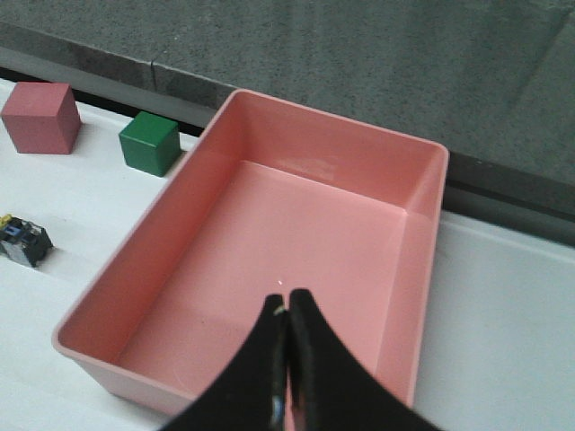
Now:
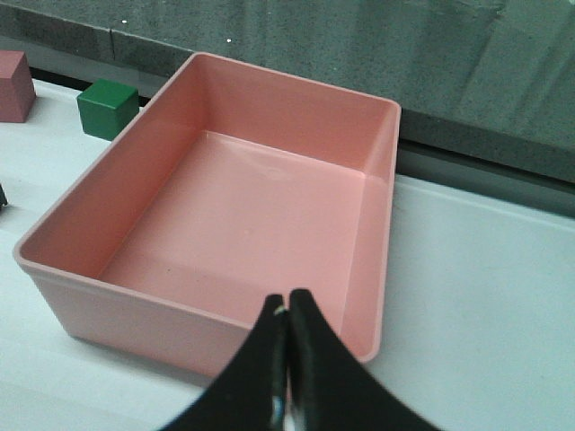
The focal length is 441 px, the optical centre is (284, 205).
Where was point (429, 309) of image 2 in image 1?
[467, 375]
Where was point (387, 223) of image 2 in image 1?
[426, 301]
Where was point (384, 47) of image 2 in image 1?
[436, 69]
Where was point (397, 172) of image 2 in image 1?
[442, 210]
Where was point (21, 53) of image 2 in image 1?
[65, 86]
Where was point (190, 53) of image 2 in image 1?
[231, 89]
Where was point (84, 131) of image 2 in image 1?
[127, 163]
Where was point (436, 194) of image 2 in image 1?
[483, 236]
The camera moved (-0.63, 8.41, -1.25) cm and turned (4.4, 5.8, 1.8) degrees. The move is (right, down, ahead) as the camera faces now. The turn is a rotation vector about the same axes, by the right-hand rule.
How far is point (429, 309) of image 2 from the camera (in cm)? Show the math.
Match in image 1: (467, 375)
Lens distortion: small
Corrected for the turn = (467, 375) rotated by (-4.4, -5.8, -1.8) degrees = (427, 403)
Parallax in y = 403 - 309 = 94 px
Pixels from centre = 403 - 205 = 198 px
Depth = (focal length * move down - pixels from centre * move ahead) / parallax = (441 * 8.41 - 198 * (-1.25)) / 94 = (3708.81 - (-247.5)) / 94 = 3956.31 / 94 = 42.1 cm
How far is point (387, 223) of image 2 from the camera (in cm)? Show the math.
Match in image 1: (426, 301)
Lens distortion: small
Corrected for the turn = (426, 301) rotated by (-4.4, -5.8, -1.8) degrees = (384, 330)
Parallax in y = 330 - 223 = 107 px
Pixels from centre = 330 - 205 = 125 px
Depth = (focal length * move down - pixels from centre * move ahead) / parallax = (441 * 8.41 - 125 * (-1.25)) / 107 = (3708.81 - (-156.25)) / 107 = 3865.06 / 107 = 36.1 cm
